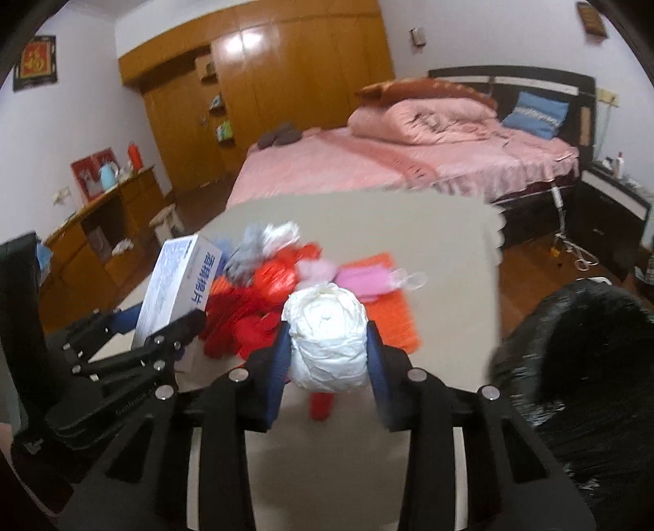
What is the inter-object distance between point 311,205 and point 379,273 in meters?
0.293

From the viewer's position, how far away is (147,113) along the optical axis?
251.4 cm

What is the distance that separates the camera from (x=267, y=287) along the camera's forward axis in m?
0.250

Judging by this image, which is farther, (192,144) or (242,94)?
(192,144)

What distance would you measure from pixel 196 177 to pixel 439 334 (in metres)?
4.040

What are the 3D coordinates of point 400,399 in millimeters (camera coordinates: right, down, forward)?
(23, 41, 68)

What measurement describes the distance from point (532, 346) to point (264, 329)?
0.235m

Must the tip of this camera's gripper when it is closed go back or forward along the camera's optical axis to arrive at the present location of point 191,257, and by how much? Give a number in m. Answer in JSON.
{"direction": "forward", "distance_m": 0.036}

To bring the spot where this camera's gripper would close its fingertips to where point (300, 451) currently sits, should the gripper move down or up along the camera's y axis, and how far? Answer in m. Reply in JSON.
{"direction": "down", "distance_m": 0.100}

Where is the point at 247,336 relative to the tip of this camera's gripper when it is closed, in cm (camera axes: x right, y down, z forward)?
(-7.6, 2.8, 9.2)

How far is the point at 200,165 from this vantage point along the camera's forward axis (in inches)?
127.05

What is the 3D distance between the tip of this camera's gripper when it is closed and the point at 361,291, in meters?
0.109

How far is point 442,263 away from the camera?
0.949ft

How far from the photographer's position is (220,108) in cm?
262.7

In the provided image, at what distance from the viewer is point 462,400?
6.5 centimetres

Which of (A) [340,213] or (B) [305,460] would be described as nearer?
(B) [305,460]

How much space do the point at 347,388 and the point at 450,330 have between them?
14.9 cm

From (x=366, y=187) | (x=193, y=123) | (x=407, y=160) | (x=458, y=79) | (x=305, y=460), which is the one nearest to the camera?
(x=305, y=460)

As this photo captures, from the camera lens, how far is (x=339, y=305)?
119mm

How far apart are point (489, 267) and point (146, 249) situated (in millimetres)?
2311

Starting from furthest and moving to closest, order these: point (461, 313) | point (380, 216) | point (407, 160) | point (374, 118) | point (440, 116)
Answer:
point (374, 118)
point (440, 116)
point (407, 160)
point (380, 216)
point (461, 313)

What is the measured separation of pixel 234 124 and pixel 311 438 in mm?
3389

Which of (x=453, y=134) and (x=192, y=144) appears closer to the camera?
(x=453, y=134)

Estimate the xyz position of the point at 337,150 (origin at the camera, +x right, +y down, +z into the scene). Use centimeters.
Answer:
(4.4, -57.9, 114.5)

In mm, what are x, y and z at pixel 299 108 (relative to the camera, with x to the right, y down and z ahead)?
(-373, -2049, 2736)

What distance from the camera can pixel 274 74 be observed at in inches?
94.29

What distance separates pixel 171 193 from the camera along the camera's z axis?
10.786 feet
